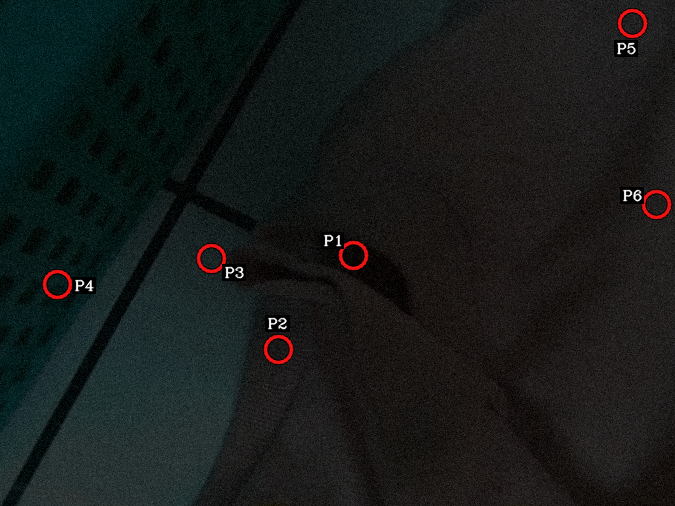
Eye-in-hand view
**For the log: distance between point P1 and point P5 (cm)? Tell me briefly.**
Estimated: 10.7 centimeters.

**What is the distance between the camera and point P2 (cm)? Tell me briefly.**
17.3 centimeters or so.

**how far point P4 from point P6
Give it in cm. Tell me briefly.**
About 15.3 centimeters apart.

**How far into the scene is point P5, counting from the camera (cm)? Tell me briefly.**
About 18.4 centimeters.

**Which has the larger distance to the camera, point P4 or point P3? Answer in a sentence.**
That's point P3.

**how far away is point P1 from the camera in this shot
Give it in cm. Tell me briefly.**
Estimated at 16.5 centimeters.

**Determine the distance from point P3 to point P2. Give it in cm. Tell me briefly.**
About 3.2 centimeters, straight-line.

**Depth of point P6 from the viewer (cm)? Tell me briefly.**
Looks like 17.1 centimeters.

